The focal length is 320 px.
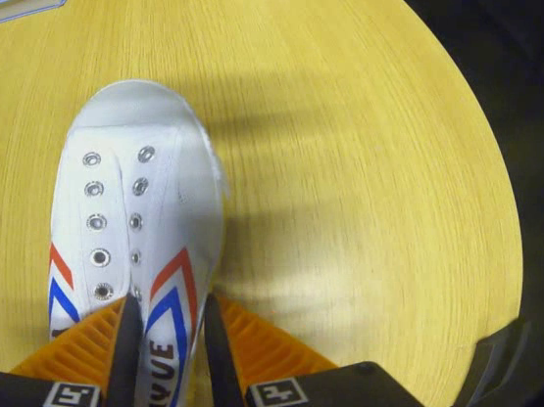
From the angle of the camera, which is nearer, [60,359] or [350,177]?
[60,359]

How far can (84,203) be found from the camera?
0.14 metres

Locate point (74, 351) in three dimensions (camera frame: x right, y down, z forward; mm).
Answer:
(-63, 63, 87)

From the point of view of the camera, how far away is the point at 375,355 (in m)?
0.16

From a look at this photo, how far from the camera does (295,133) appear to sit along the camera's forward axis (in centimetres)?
19.6

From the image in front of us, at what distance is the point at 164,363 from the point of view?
11.7 cm

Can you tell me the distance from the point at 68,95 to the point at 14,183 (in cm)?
9.0

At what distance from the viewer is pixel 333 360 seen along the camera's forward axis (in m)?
0.16

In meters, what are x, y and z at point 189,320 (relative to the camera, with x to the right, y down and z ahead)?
(-0.032, 0.058, 0.126)

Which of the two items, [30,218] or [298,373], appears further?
[30,218]

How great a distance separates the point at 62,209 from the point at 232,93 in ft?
0.45

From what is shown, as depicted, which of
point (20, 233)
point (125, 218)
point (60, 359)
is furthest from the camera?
point (20, 233)

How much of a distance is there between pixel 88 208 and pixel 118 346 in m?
0.08

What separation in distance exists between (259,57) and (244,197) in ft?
0.41

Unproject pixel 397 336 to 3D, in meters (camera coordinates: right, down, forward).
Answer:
(0.079, 0.086, 0.162)

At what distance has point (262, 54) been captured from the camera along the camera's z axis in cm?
21.8

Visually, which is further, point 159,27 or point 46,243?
point 159,27

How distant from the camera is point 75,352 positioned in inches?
3.38

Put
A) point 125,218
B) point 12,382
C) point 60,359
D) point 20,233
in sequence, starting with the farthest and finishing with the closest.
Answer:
point 20,233 → point 125,218 → point 60,359 → point 12,382

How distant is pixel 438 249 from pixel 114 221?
185 mm

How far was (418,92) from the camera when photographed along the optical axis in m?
0.22

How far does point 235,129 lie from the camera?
0.636ft

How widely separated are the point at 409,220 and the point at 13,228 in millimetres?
252
